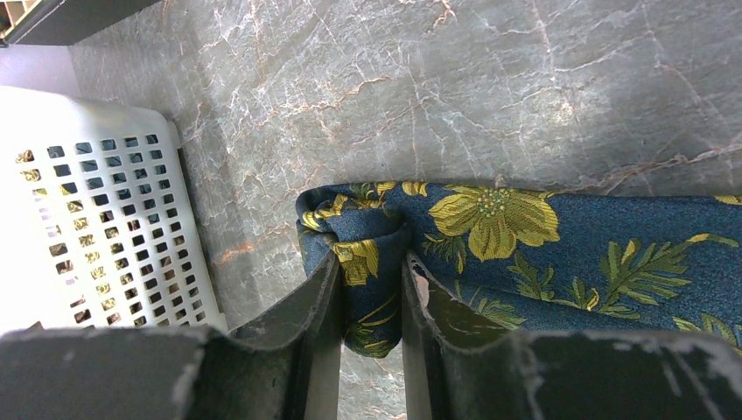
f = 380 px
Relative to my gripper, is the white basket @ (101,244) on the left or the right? left
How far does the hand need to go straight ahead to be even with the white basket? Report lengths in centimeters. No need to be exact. 5
